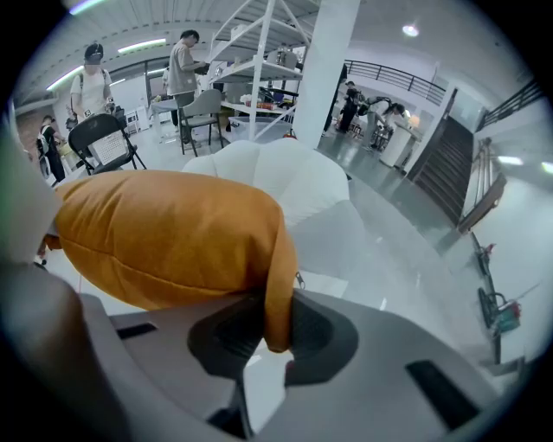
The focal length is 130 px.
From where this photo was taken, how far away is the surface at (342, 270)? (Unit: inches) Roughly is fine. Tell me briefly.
The depth of the surface at (342, 270) is 14 in.

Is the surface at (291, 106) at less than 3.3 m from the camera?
Yes

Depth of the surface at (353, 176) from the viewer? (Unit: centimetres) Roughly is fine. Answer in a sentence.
From the lens, the surface at (353, 176) is about 105 cm away.

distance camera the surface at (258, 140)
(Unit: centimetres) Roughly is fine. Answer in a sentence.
From where the picture was taken, the surface at (258, 140) is about 121 cm away.

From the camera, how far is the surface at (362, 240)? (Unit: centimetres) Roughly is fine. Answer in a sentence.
From where the picture was taken, the surface at (362, 240) is about 37 cm away.

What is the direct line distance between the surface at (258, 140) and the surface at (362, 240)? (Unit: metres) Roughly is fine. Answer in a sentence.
The segment joining the surface at (258, 140) and the surface at (362, 240) has a length of 1.30 m.

